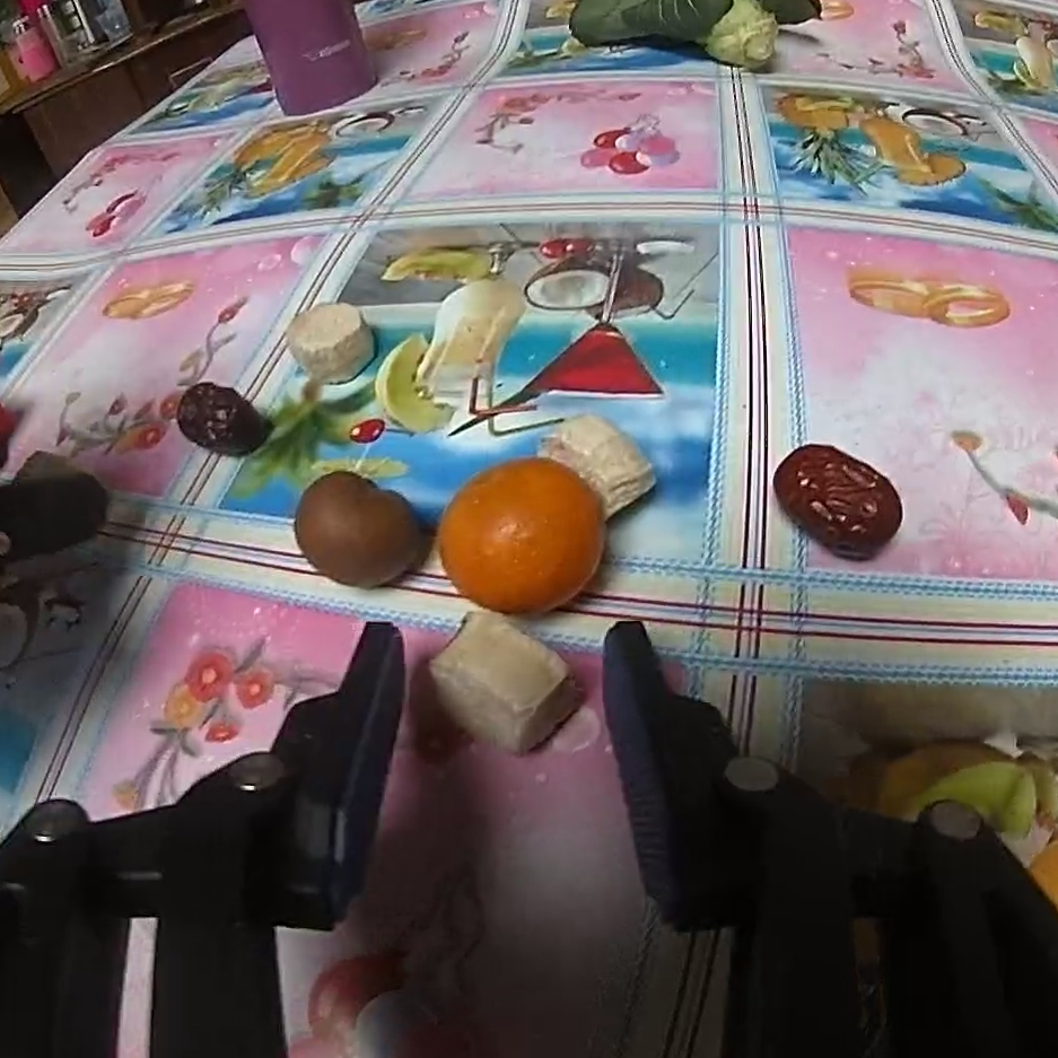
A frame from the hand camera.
**Do you know how wide the pale beige cut banana chunk at <505, 682> is (cm)? Just the number.**
2.5

**Depth of the pale beige cut banana chunk at <505, 682> from the viewer (cm)? Just the number.**
11.4

**Please give distance of the desk at <903, 631> from the round orange tangerine at <522, 532>. Give it in cm. Just the number.**
7.9

